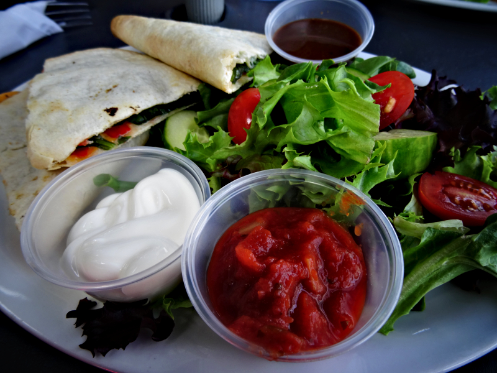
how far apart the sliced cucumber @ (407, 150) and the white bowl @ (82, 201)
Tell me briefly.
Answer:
13.0 cm or so.
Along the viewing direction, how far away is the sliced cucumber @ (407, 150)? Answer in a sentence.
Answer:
The sliced cucumber @ (407, 150) sits about 16.8 cm away.
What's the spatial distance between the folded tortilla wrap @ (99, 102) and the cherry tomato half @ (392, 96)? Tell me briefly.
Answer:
Best guess: 13.2 cm.
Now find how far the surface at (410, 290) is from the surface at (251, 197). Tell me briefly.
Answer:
Close to 6.3 cm.
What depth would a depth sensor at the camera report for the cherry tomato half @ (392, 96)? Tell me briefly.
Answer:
Estimated at 18.0 cm.
